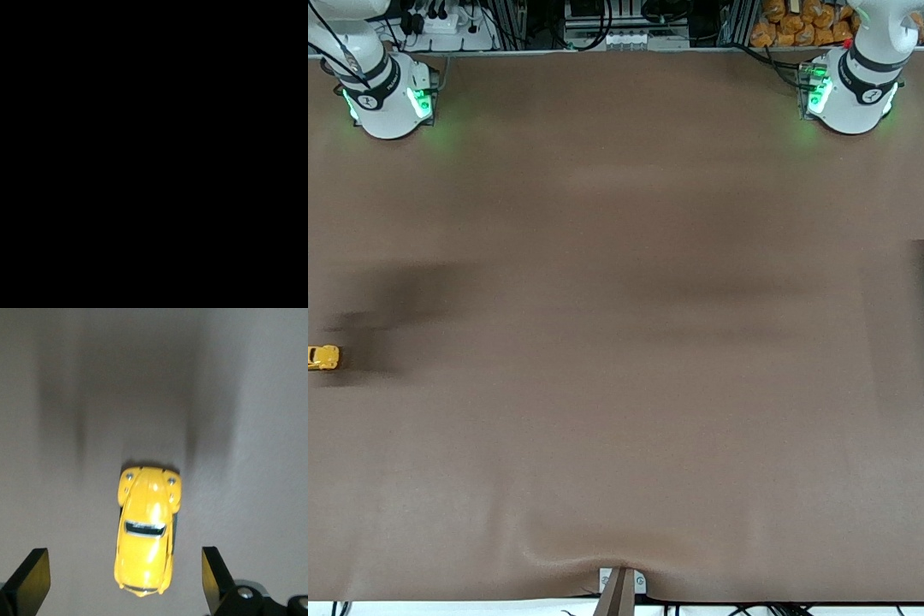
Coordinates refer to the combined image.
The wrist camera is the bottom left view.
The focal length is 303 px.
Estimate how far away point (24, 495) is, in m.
0.250
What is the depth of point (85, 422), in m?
0.232
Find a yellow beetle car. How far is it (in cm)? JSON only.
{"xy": [146, 529], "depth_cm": 20.2}
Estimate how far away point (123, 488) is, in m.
0.214
